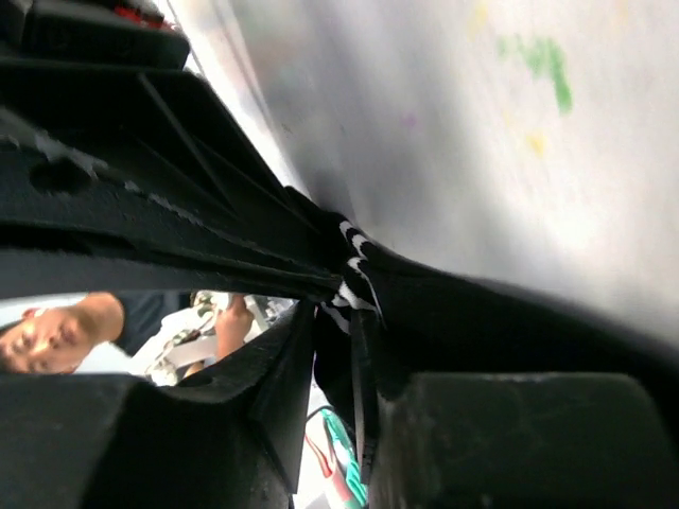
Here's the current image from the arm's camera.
Prompt: What's the distance between the point at (166, 253) and the point at (177, 258)? In meters, please. Digits only.
Response: 0.003

Prompt: What's the distance between the point at (371, 198) and the point at (245, 95)? In meters, please. Digits only.
Response: 0.097

Prompt: What's the distance between the point at (360, 218) and the point at (155, 48)? In meters, please. Digits only.
Response: 0.073

Prompt: How far is the point at (177, 258) from me, looking through this camera? In meters, please. Digits only.
Response: 0.104

Prompt: From this vantage point, how far off is the point at (155, 48)? In meters, please. Digits only.
Response: 0.114

Prompt: The point at (371, 198) — depth? In meters, please. Digits only.
Response: 0.100

Prompt: Along the viewing direction, how far away is the point at (360, 218)? In meters, please. Digits only.
Response: 0.114

